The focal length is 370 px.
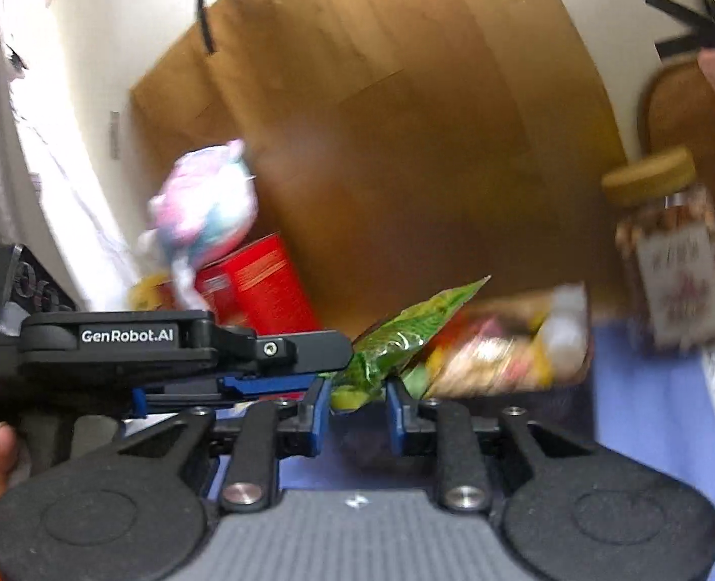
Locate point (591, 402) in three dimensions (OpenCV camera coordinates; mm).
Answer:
(129, 61, 172)

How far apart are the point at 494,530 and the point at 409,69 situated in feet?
1.255

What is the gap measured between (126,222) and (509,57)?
0.788 m

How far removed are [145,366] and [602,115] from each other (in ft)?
1.264

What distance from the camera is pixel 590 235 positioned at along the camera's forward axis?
0.326m

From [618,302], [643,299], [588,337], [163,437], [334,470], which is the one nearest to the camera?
[163,437]

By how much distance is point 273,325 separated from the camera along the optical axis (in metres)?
0.457

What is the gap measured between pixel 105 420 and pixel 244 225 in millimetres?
354

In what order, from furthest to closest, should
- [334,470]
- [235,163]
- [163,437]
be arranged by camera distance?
[235,163]
[334,470]
[163,437]

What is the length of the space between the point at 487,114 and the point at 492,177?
2.56 inches

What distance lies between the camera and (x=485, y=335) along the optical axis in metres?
0.306

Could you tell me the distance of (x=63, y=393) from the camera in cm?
12.0

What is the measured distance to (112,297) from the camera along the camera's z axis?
719mm

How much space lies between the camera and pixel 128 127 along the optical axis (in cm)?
56.8

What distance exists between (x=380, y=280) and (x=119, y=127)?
1.949 feet

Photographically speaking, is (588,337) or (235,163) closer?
(588,337)

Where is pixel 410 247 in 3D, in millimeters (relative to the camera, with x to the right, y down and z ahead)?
(62, -50, 433)

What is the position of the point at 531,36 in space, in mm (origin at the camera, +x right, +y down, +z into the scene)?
(158, -231, 258)

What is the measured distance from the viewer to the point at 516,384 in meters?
0.191

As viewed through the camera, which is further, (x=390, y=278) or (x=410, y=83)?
(x=390, y=278)

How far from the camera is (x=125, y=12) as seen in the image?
0.453m

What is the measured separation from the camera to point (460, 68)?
0.305 meters

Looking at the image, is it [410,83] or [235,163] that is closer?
[410,83]
